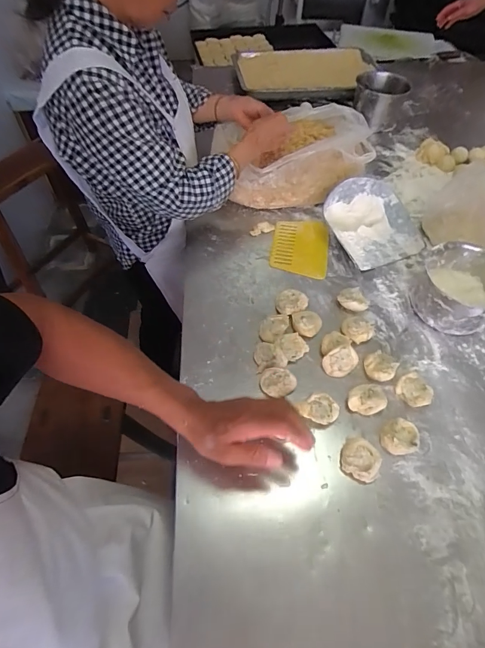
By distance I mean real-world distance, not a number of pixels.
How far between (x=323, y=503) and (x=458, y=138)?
47.33 inches

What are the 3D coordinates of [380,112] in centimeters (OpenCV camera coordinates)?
(39.0, -59.5, 103.5)

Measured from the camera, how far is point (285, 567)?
1.553ft

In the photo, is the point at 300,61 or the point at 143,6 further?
the point at 300,61

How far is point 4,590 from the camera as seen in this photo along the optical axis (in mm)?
284

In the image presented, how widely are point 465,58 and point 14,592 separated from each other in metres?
2.031

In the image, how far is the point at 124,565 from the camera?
0.474 meters

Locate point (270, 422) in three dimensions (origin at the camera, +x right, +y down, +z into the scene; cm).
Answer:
(3.3, 11.8, 44.0)

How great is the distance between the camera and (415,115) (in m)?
1.164

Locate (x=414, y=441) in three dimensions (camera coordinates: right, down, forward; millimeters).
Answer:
(249, 170, 529)

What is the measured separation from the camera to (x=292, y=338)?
0.622m

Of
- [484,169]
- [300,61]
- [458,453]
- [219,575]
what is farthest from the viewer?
[300,61]

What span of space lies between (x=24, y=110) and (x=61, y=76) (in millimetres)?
1613

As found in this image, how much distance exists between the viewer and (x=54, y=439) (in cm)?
77.8

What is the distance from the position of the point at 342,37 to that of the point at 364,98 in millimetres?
1018

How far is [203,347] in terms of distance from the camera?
2.103 ft

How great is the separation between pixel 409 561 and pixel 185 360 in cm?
41.9

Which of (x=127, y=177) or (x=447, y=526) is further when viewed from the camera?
(x=127, y=177)

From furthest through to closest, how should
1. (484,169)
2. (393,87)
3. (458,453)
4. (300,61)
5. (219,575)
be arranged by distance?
(300,61) → (393,87) → (484,169) → (458,453) → (219,575)

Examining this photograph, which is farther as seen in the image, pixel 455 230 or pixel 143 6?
pixel 455 230

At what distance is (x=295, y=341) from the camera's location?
24.40 inches

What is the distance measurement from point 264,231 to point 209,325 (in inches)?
10.91

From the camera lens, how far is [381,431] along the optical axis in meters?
0.551
